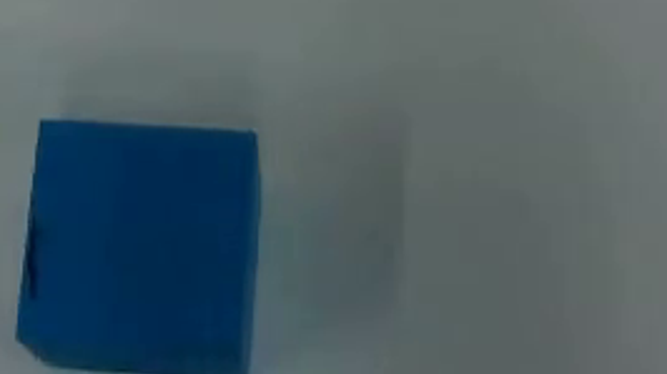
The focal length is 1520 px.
- the block at (144, 212) - width: 49 millimetres
- depth to the block at (144, 212): 330 millimetres
